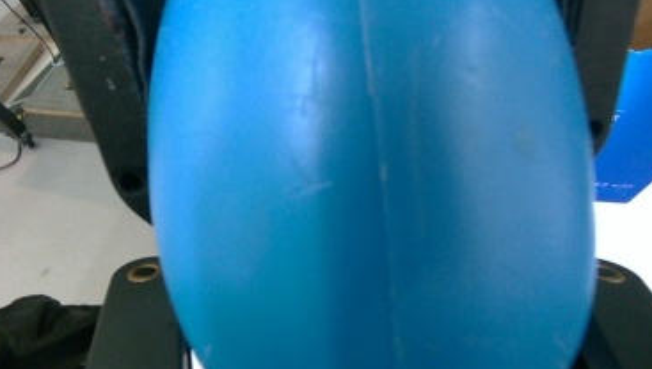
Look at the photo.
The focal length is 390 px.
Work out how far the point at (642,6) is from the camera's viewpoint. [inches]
Roughly 12.5 inches.
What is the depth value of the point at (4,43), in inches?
The point at (4,43) sits about 65.1 inches away.
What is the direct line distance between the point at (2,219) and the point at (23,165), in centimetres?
Straight line: 21.1 centimetres.
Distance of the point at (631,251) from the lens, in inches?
13.3 inches.
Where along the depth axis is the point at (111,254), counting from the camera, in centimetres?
105.9 centimetres from the camera.
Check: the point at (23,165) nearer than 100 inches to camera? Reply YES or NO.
YES.
